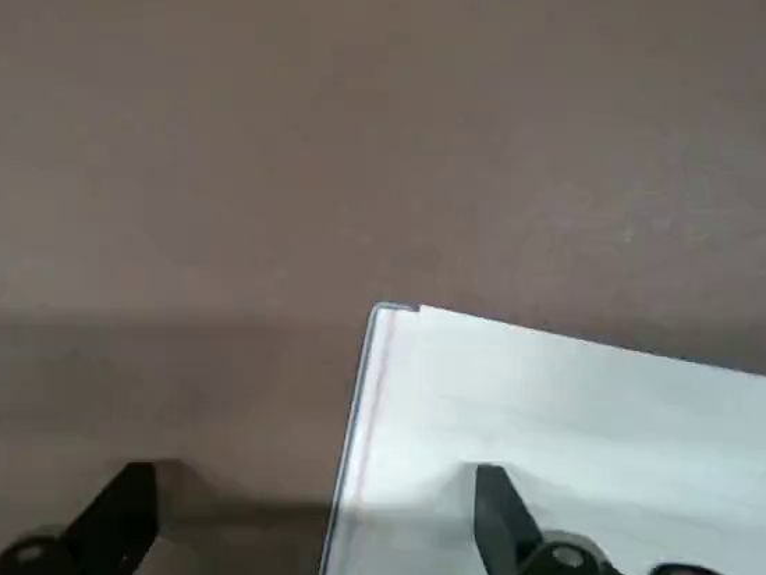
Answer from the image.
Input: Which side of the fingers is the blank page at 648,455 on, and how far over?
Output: Right 8.7 centimeters
